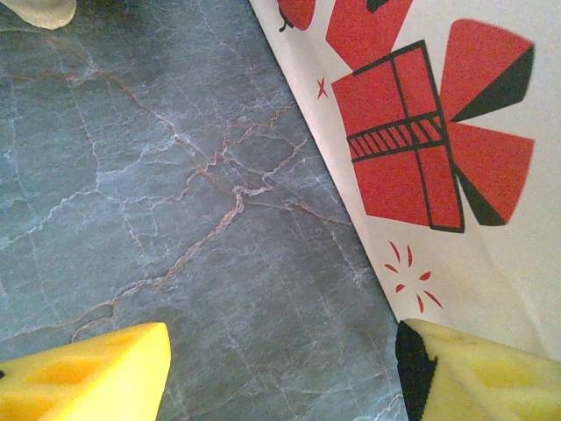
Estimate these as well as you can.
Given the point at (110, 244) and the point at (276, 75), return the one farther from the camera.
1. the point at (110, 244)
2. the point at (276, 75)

2

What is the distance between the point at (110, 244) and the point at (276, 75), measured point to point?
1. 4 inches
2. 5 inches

1

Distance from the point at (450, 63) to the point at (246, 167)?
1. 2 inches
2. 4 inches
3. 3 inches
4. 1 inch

3

